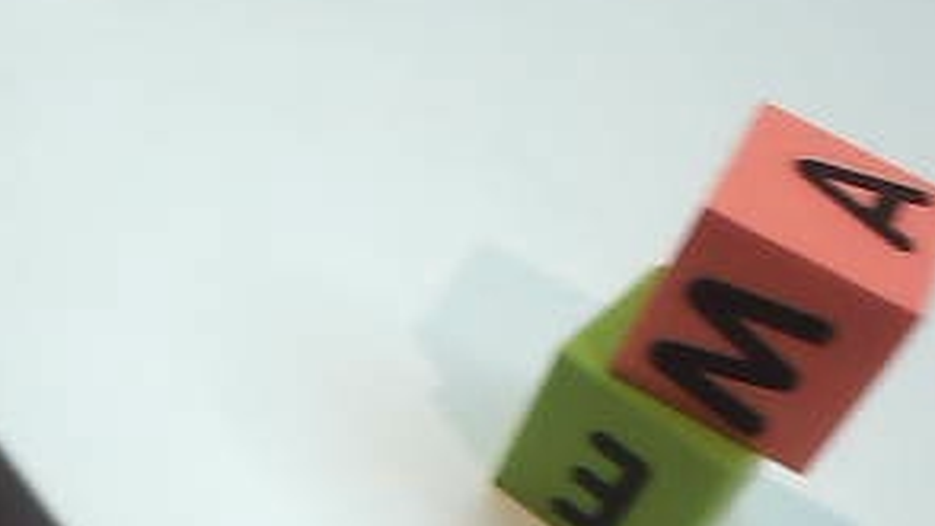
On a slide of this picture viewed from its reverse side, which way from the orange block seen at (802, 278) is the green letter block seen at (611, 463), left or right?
right
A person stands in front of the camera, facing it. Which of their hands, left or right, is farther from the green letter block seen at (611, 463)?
right
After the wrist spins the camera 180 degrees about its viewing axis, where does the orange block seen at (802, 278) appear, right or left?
left
